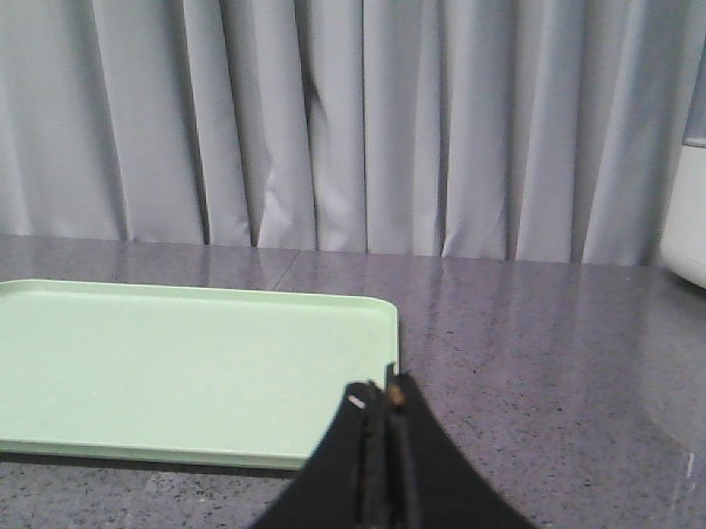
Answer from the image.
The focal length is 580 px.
Is the tray at (206, 376) to the gripper's left or to its right?
Left

how far is the tray at (206, 376) in front of gripper along the direction its pointing
Approx. 24.7 centimeters

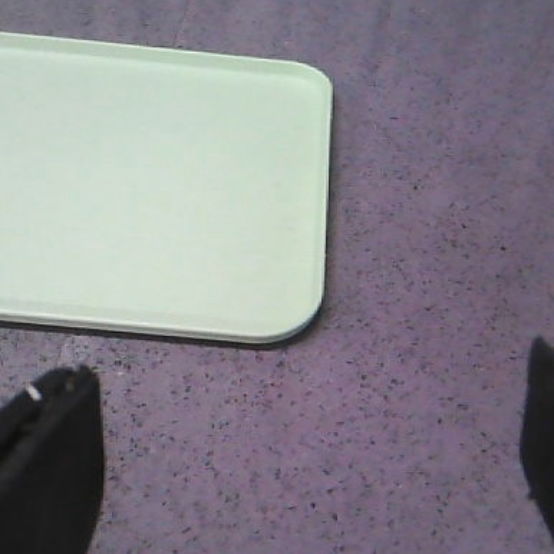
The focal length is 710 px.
Is the tray at (32, 178) to the gripper's left or to its right?
Left

how far is the tray at (32, 178) in front of gripper along the direction its pointing
Approx. 31.5 centimeters

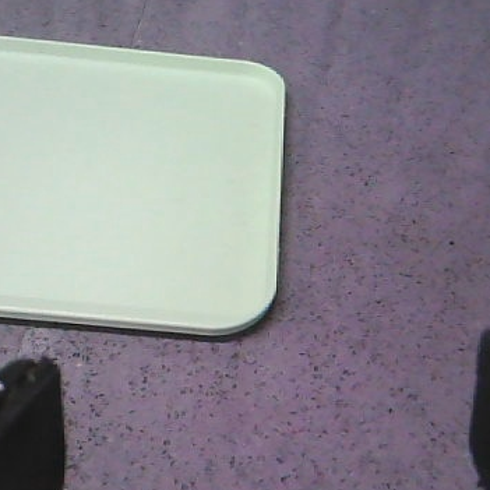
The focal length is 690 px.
Is the tray at (25, 179) to the gripper's left or to its right?
Left

how far is the tray at (25, 179) in front of gripper along the direction its pointing
Approx. 31.3 centimeters

